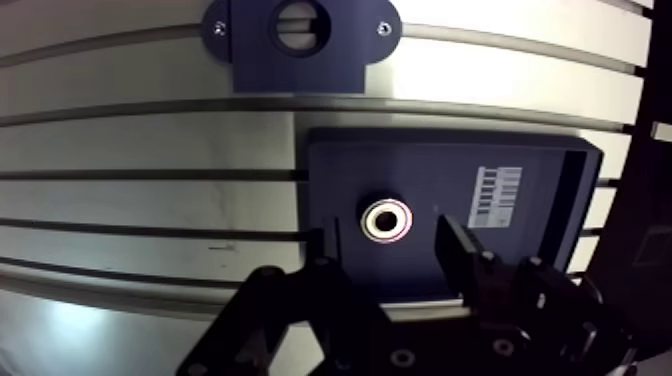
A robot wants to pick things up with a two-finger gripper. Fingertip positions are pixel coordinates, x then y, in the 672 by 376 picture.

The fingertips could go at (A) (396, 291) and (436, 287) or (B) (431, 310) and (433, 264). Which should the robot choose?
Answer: B

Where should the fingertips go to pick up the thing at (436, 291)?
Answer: [[410, 306], [417, 273]]

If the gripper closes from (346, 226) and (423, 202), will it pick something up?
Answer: Yes

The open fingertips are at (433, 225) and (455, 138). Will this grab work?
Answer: No

